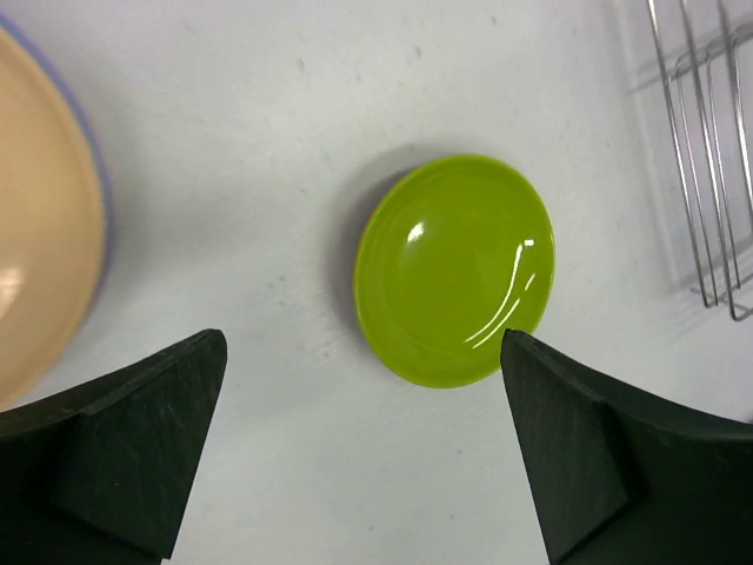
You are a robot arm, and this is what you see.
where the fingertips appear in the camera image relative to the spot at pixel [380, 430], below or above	Above
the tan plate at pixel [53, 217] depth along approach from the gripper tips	9.0 centimetres
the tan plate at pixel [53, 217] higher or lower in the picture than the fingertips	Higher
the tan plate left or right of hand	Left
